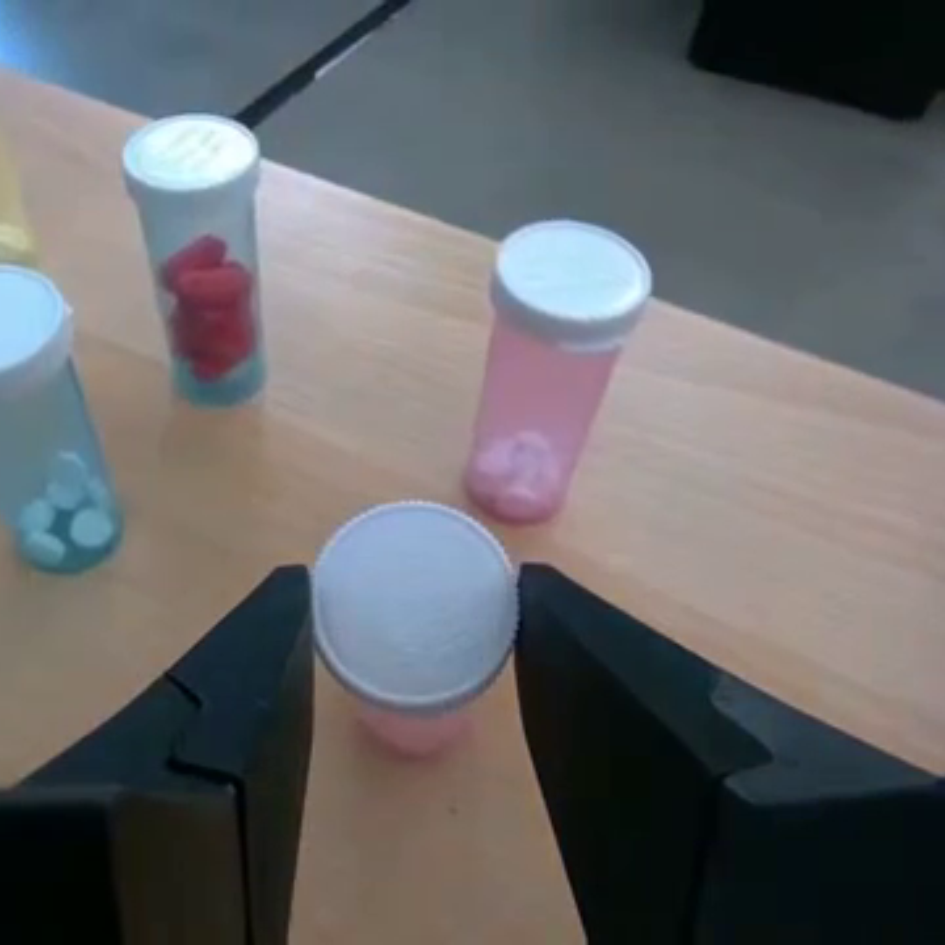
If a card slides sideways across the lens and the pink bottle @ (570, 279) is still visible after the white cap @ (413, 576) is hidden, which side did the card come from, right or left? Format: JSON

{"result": "left"}

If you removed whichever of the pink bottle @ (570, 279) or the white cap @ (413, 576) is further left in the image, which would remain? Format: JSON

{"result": "the pink bottle"}

